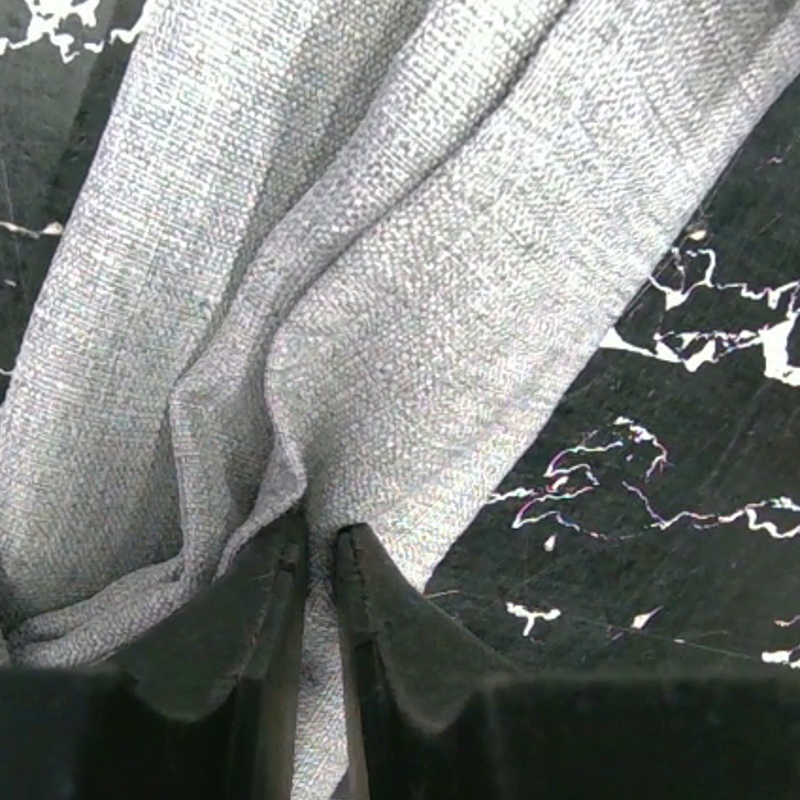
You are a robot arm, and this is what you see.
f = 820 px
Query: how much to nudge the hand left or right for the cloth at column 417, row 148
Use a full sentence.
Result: The lateral offset of the cloth at column 417, row 148 from the gripper fingertips is 1.6 cm to the right.
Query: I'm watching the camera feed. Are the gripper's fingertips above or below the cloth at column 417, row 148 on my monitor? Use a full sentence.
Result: In the camera image, the gripper's fingertips are below the cloth at column 417, row 148.
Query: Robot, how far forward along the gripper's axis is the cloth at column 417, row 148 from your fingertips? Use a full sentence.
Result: The axial distance from the jaws to the cloth at column 417, row 148 is 3.1 cm.
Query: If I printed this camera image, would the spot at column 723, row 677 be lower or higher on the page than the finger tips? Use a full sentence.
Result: The spot at column 723, row 677 is lower in the camera image.
